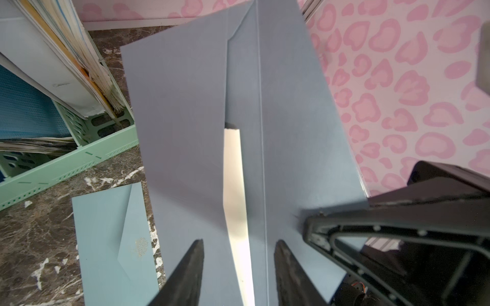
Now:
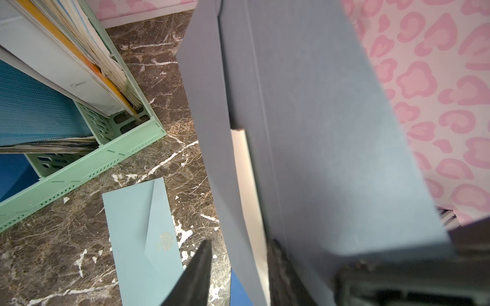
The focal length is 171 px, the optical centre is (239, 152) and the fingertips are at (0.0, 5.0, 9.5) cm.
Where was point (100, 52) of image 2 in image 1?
[90, 58]
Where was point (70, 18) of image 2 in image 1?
[69, 27]
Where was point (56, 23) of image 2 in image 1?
[55, 29]
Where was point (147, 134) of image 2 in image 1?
[128, 138]
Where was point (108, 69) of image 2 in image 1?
[95, 73]
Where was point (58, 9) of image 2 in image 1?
[59, 18]
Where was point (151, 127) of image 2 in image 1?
[133, 132]
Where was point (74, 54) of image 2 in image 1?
[68, 58]
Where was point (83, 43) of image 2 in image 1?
[76, 49]
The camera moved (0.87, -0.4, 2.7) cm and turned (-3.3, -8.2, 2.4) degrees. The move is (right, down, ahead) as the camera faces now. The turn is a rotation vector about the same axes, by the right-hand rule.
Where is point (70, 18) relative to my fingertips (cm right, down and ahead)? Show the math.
Match in image 1: (69, 27)
Lens distortion: small
With the camera's turn undone = (69, 27) rotated by (3.3, 8.2, -2.4) degrees = (102, 34)
Parallax in x = 102 - 70 = 32 px
Pixels from centre = 102 - 239 = -137 px
Depth = (focal length * move right - pixels from centre * move ahead) / parallax = (171 * 0.87 - (-137) * 2.7) / 32 = (148.77 - (-369.9)) / 32 = 518.67 / 32 = 16.2 cm
Right of the camera ≈ -16.0 cm
Down from the camera ≈ -11.9 cm
From the fingertips = (right, down, depth) - fingertips = (-16.0, -11.9, 16.2) - (0.0, 5.0, 9.5) = (-16.0, -16.9, 6.7) cm
Between the fingers? no
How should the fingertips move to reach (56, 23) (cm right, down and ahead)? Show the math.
Match in image 1: (55, 29)
Lens distortion: small
With the camera's turn undone = (55, 29) rotated by (3.3, 8.2, -2.4) degrees = (91, 38)
Parallax in x = 91 - 56 = 35 px
Pixels from centre = 91 - 239 = -148 px
Depth = (focal length * move right - pixels from centre * move ahead) / parallax = (171 * 0.87 - (-148) * 2.7) / 35 = (148.77 - (-399.6)) / 35 = 548.37 / 35 = 15.7 cm
Right of the camera ≈ -16.9 cm
Down from the camera ≈ -11.2 cm
From the fingertips = (right, down, depth) - fingertips = (-16.9, -11.2, 15.7) - (0.0, 5.0, 9.5) = (-16.9, -16.2, 6.2) cm
Between the fingers? no
